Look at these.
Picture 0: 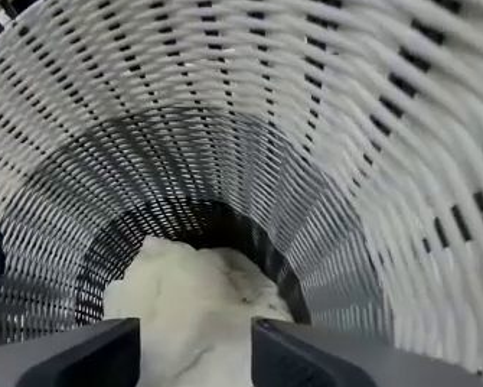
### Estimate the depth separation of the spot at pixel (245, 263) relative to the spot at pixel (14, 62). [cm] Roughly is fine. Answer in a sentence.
The spot at pixel (245, 263) is farther by 25 centimetres.

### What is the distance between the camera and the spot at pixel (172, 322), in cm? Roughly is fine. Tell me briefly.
Roughly 28 centimetres from the viewpoint.

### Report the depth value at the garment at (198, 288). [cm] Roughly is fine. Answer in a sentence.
The camera is 33 centimetres from the garment at (198, 288).

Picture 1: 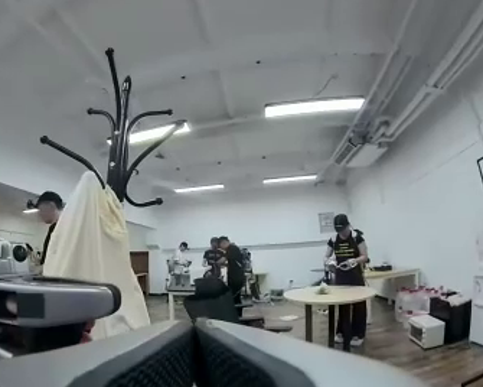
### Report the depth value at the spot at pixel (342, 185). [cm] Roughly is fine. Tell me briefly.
About 597 centimetres from the camera.

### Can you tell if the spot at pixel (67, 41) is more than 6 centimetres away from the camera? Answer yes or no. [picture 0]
Yes

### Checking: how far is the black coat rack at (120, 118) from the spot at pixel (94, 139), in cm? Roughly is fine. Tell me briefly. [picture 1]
408 centimetres

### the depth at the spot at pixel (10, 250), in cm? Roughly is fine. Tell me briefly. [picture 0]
17 centimetres or so.

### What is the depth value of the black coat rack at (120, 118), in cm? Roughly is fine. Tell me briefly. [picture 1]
54 centimetres.

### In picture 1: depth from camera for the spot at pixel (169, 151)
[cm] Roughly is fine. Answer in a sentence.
The spot at pixel (169, 151) sits about 453 centimetres away.

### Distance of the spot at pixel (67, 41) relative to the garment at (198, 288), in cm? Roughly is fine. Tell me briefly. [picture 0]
Estimated: 35 centimetres.

